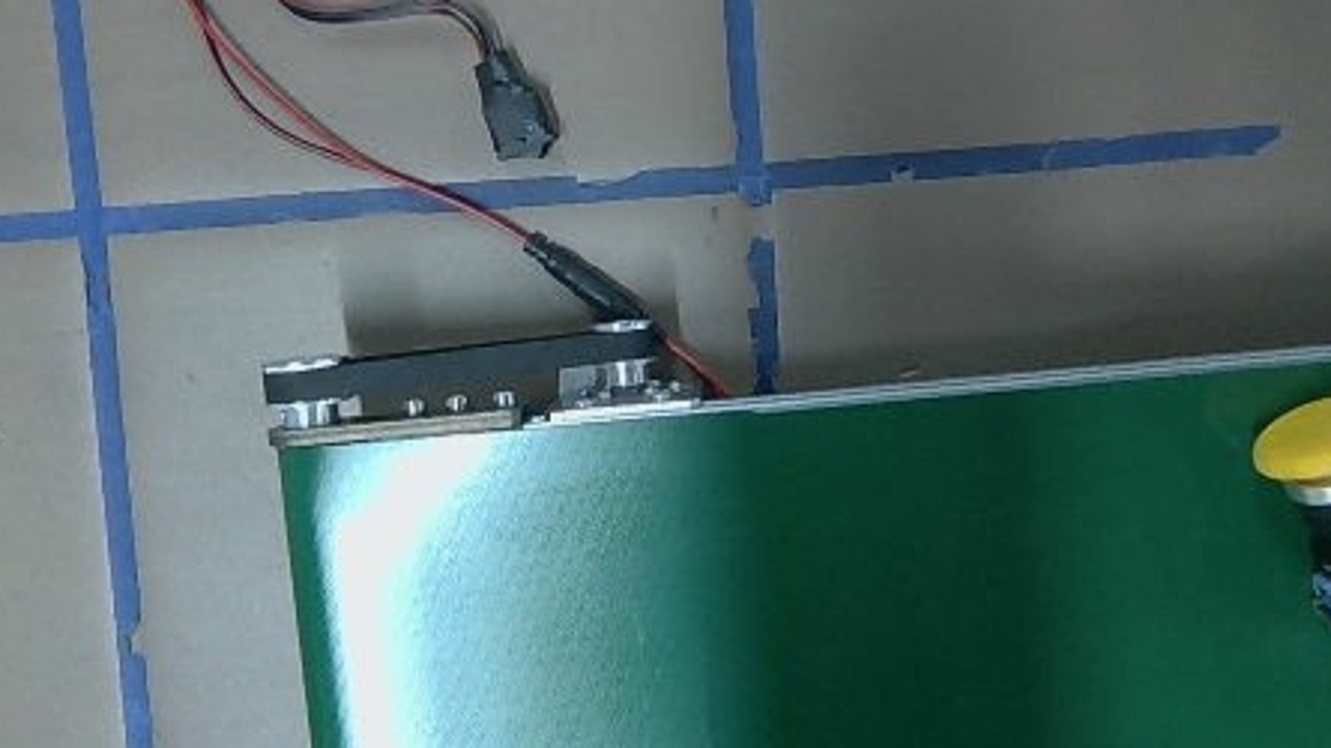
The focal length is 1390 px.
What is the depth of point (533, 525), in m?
0.432
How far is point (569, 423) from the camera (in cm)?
42.9
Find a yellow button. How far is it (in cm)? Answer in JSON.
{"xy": [1320, 444], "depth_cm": 41.8}
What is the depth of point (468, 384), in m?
0.449
